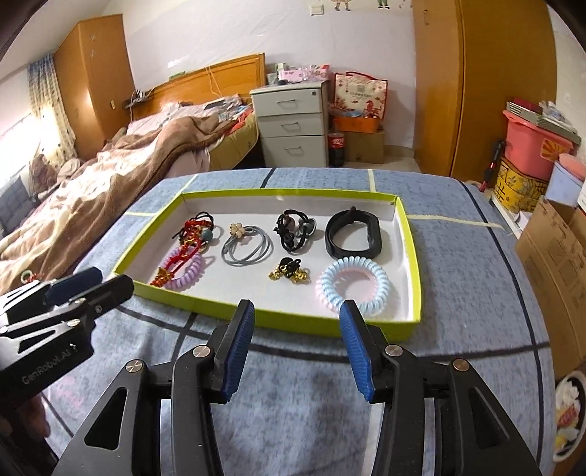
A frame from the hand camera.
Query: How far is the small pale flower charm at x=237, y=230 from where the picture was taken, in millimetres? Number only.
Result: 241
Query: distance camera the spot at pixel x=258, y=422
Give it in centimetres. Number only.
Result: 11.5
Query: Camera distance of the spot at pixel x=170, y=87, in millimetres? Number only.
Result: 1506
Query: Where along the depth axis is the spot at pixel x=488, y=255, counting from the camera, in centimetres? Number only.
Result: 18.7
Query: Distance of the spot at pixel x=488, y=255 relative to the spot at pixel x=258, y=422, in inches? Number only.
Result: 10.4
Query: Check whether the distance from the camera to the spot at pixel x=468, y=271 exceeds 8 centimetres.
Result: yes
